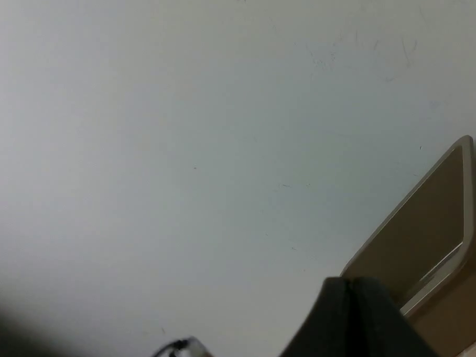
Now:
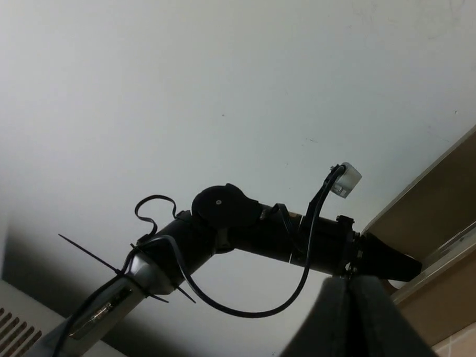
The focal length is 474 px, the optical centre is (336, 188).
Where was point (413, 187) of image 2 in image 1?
[387, 223]
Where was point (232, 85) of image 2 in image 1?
[201, 138]
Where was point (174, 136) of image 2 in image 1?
[148, 192]
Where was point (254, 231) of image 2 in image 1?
moved
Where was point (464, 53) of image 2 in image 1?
[422, 92]
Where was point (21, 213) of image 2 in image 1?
out of view
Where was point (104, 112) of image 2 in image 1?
[76, 174]
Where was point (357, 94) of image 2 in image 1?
[324, 138]
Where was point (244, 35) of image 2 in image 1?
[209, 90]
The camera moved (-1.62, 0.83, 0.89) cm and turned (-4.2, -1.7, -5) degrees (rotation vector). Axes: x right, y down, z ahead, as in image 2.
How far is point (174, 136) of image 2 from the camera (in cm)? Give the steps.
Match in image 1: (148, 192)
Lens distortion: small
With the camera's turn undone = (148, 192) rotated by (4.2, 1.7, 5) degrees = (165, 142)
Disparity in x = 165 - 174 = -9 px, too small to triangulate
Estimated depth ≈ 75.3 cm
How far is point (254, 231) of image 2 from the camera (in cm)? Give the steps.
Match in image 1: it moved, so can't triangulate
Estimated depth ≈ 50.0 cm
